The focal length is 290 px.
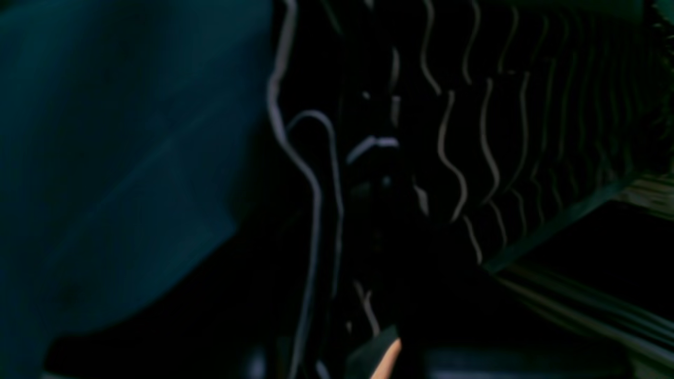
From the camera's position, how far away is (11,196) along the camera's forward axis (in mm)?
72

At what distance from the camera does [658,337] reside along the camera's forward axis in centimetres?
27.4

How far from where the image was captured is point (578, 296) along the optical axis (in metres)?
0.332

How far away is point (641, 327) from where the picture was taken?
28.8 cm

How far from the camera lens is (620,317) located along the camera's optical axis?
0.303 meters

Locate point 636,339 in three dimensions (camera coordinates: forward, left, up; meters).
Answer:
(0.277, -0.293, -0.147)

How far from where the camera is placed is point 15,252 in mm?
75

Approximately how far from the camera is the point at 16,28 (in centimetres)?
6.5

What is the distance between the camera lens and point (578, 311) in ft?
1.046

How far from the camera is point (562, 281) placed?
0.352 metres
